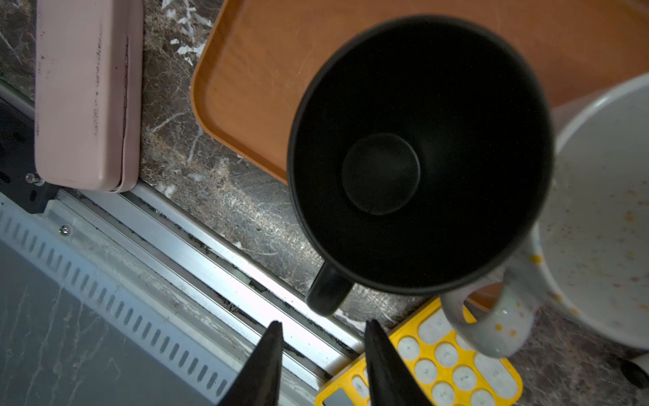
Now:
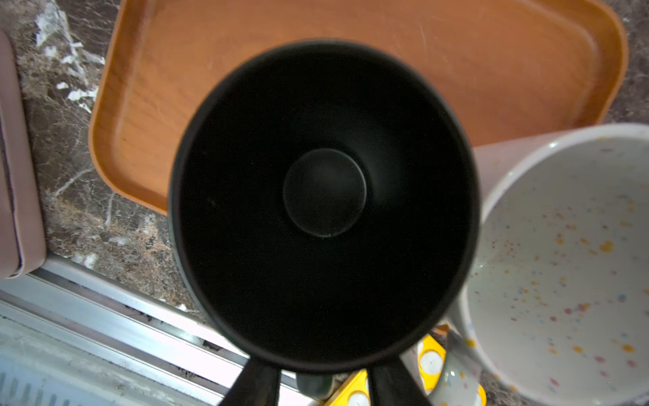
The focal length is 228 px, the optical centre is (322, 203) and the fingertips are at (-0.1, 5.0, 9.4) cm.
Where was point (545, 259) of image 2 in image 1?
[608, 238]
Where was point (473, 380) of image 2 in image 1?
[528, 313]
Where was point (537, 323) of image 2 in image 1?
[598, 288]
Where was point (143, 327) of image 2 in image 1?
[202, 257]
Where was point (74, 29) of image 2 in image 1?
out of view
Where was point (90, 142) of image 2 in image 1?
[191, 87]
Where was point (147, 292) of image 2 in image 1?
[211, 226]
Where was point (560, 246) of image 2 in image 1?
[629, 224]
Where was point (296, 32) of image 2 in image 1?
[377, 9]
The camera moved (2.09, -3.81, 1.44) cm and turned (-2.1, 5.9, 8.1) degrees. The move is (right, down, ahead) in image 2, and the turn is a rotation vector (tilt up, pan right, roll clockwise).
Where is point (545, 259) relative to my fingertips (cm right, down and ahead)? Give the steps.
Same point in image 1: (608, 238)
Lens distortion: small
Without the rotation = (608, 238) rotated by (2.1, -5.9, -8.1) degrees = (555, 192)
Disparity in y = 192 - 259 = -67 px
Pixels from centre = 192 - 203 = -11 px
Depth = (focal length * move down - pixels from centre * move ahead) / disparity = (228 * (-3.81) - (-11) * 1.44) / (-67) = (-868.68 - (-15.84)) / (-67) = -852.84 / (-67) = 12.7 cm
Right of the camera ≈ 12.4 cm
Down from the camera ≈ 2.9 cm
From the fingertips = (right, down, depth) - fingertips = (12.4, 2.9, 12.7) - (-0.1, 5.0, 9.4) = (12.5, -2.1, 3.3) cm
Between the fingers? no
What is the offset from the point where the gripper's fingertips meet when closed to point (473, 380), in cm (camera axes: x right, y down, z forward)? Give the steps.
Same point in image 1: (528, 313)
Lens distortion: small
Without the rotation = (528, 313) rotated by (2.1, -5.9, -8.1) degrees = (498, 269)
Disparity in y = 269 - 380 = -111 px
Pixels from centre = 269 - 203 = 66 px
Depth = (focal length * move down - pixels from centre * move ahead) / disparity = (228 * (-3.81) - 66 * 1.44) / (-111) = (-868.68 - 95.04) / (-111) = -963.72 / (-111) = 8.7 cm
Right of the camera ≈ 5.8 cm
Down from the camera ≈ 6.3 cm
From the fingertips = (right, down, depth) - fingertips = (5.8, 6.3, 8.7) - (-0.1, 5.0, 9.4) = (5.9, 1.3, -0.7) cm
Between the fingers? no
